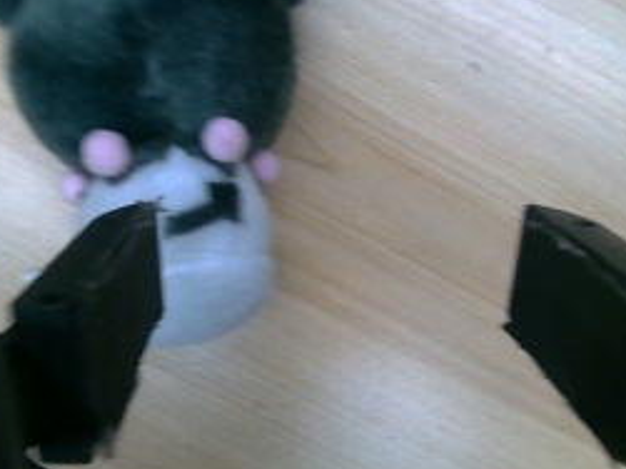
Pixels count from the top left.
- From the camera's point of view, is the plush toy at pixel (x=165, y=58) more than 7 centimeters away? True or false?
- true
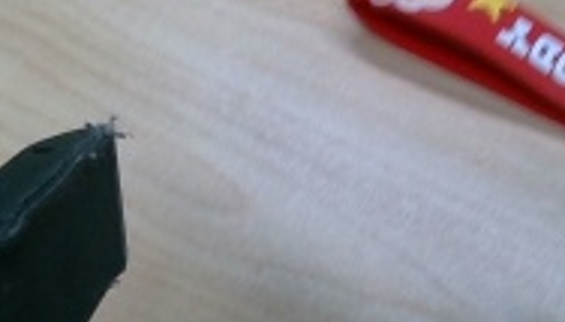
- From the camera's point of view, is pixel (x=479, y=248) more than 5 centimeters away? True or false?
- true
